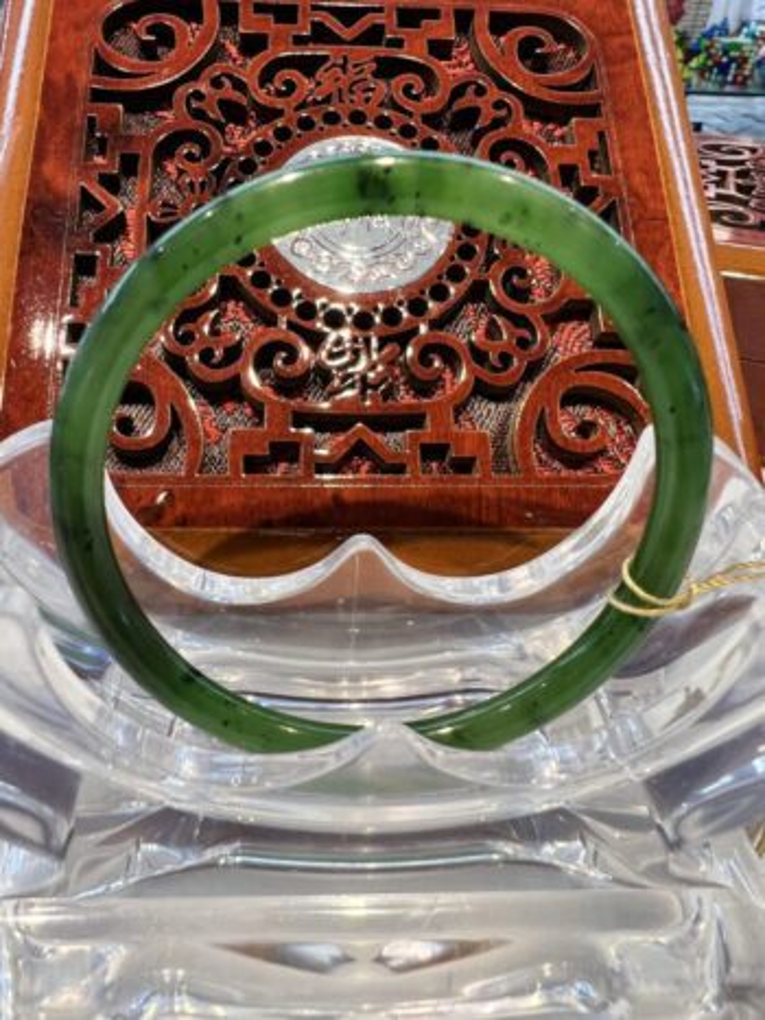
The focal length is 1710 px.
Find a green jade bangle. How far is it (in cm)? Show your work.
Position in the image: (300, 212)
Endpoints: (51, 494), (693, 350)
Apparent size = sqrt((693 - 51)**2 + (494 - 350)**2) = 658 px
Actual size ~ 7.3 cm
Distance from the camera = focal length * actual size / apparent size = 1710 * 7.3 / 658 = 19.0 cm
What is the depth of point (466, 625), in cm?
24.2
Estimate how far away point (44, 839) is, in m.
0.199
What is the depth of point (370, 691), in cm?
23.4
